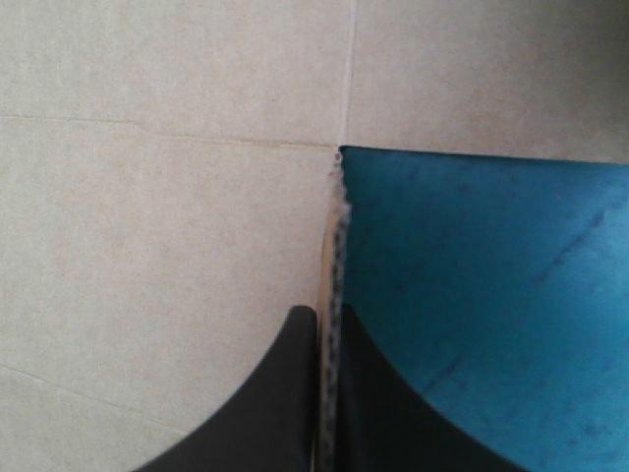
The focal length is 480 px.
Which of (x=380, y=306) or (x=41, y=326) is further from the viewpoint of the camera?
(x=41, y=326)

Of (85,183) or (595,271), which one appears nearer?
(595,271)

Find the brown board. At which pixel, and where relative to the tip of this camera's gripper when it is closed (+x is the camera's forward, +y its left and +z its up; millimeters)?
[147, 246], offset (51, 60, 20)

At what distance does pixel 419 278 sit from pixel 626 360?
0.05 metres

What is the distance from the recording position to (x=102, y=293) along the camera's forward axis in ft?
0.60

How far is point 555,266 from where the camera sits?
0.12 m

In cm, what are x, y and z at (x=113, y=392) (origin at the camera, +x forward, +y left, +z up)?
(18.5, 7.5, -6.8)

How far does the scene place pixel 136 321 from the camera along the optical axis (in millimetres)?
178

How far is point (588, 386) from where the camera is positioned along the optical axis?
0.12 m

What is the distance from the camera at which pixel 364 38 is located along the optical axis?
0.460ft

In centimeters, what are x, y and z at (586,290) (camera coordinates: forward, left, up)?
(12.3, -6.8, -1.9)

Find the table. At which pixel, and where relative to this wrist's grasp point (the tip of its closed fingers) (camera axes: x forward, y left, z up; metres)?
(491, 275), offset (0.008, -0.046, 0.015)

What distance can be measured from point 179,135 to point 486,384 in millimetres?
123

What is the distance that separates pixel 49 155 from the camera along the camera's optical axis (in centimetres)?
18.9

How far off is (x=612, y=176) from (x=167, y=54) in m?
0.14

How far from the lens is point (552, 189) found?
0.12 metres

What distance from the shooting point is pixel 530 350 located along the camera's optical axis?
12.8 centimetres

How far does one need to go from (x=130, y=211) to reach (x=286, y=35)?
83 mm
